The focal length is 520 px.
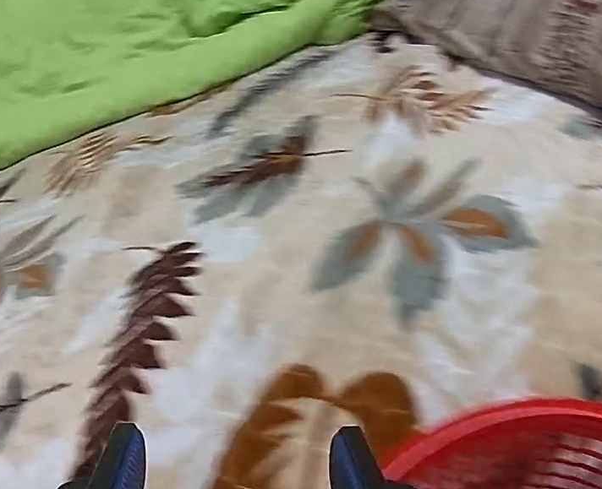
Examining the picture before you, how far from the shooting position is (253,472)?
0.238m

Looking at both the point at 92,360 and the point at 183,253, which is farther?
the point at 183,253

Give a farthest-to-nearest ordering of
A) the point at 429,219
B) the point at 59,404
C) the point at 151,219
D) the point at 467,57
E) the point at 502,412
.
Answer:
1. the point at 467,57
2. the point at 151,219
3. the point at 429,219
4. the point at 59,404
5. the point at 502,412

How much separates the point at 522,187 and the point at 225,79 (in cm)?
42.7

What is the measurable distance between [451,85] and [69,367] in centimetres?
44.6

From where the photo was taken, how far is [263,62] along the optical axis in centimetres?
66.4

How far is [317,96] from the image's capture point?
549 mm

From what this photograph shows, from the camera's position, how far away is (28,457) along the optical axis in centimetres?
25.3

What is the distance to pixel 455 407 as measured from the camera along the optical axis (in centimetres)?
24.7

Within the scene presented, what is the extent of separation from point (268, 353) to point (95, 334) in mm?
125

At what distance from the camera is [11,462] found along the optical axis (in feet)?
0.824

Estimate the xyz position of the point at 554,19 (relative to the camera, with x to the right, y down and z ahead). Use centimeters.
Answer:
(26.3, -23.4, 45.2)

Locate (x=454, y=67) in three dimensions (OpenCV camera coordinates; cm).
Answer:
(17.5, -20.0, 54.3)

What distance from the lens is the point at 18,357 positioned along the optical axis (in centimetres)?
31.8

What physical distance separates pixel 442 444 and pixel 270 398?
0.095 metres

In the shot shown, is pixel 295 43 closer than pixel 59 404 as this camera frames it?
No

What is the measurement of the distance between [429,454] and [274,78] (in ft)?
1.705

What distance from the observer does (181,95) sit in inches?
25.08

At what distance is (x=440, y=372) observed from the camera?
26.2cm

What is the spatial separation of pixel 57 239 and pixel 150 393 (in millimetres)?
233

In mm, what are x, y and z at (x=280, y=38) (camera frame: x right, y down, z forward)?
(-22, -278, 659)

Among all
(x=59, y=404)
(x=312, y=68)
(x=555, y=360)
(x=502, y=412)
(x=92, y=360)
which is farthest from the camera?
(x=312, y=68)

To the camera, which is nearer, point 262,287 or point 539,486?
point 539,486
